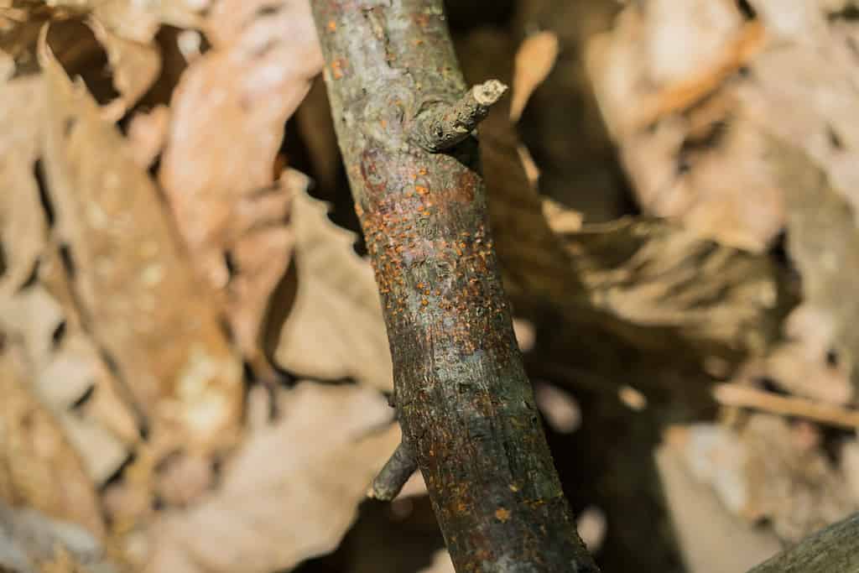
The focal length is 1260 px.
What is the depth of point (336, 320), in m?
0.289
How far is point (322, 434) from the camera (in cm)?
28.7
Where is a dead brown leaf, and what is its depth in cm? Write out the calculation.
Position in the image: (139, 273)
Opposite edges: (39, 49), (211, 448)
Size in pixels = sqrt((211 - 39)^2 + (448 - 49)^2) = 434 px
True size: about 9.5 cm
Depth = focal length * true size / size in pixels = 1260 * 9.5 / 434 = 27.6 cm
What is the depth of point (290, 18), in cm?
25.4
